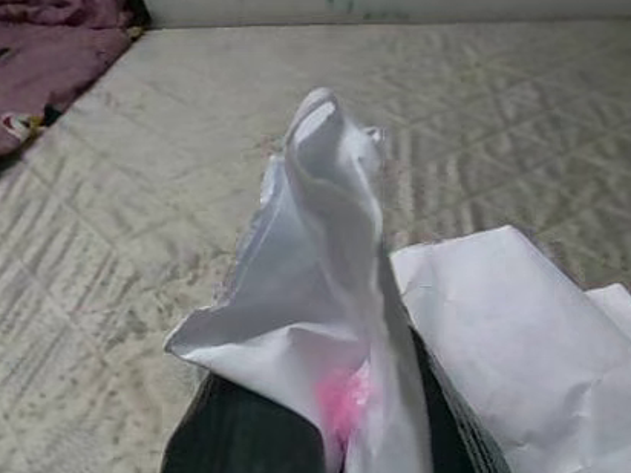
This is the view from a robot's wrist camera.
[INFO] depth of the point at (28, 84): 99 cm
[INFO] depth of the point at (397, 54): 110 cm
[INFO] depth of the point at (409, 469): 7 cm
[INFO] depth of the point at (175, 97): 100 cm
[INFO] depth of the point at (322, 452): 7 cm
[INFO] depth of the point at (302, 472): 6 cm
